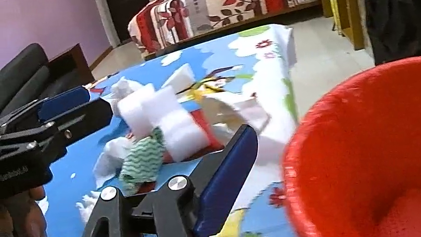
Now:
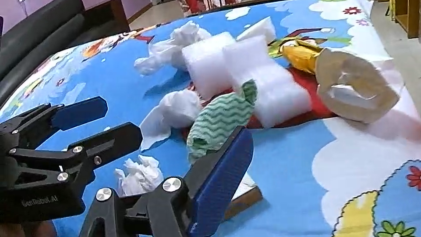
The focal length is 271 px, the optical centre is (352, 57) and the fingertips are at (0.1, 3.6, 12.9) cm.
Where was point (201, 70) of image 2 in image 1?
[130, 119]
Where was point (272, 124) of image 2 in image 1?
[181, 159]
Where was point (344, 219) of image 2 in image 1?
[223, 229]
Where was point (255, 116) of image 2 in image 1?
[168, 153]
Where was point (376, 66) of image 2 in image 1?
[236, 107]
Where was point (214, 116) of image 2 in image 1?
[136, 156]
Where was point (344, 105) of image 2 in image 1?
[228, 139]
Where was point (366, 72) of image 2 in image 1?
[231, 113]
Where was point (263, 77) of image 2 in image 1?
[171, 121]
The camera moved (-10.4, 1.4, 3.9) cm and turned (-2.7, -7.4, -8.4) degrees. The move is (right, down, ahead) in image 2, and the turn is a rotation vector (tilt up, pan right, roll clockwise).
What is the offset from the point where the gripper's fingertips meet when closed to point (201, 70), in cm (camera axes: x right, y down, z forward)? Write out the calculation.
Same point in image 1: (130, 119)
Lens distortion: too large to triangulate
Estimated depth: about 27.2 cm
Right of the camera: about -17.1 cm
Down from the camera: about 1.4 cm
From the fingertips = (right, down, depth) - fingertips = (-17.1, 1.4, 27.2) - (0.1, 3.6, 12.9) = (-17.2, -2.2, 14.3) cm
Between the fingers? no
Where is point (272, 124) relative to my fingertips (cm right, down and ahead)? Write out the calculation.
Same point in image 1: (181, 159)
Lens distortion: too large to triangulate
Estimated depth: about 24.4 cm
Right of the camera: about -7.6 cm
Down from the camera: about 6.4 cm
From the fingertips = (right, down, depth) - fingertips = (-7.6, 6.4, 24.4) - (0.1, 3.6, 12.9) = (-7.7, 2.8, 11.5) cm
Between the fingers? no
